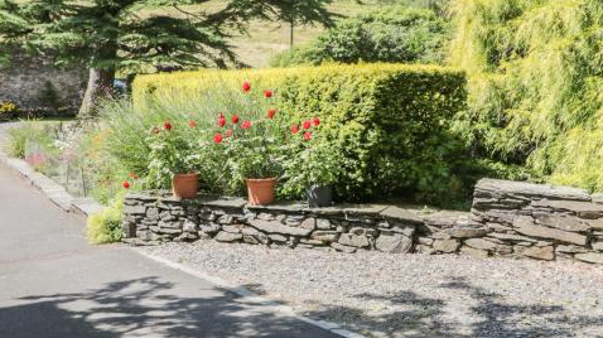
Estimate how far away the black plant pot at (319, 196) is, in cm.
750.4
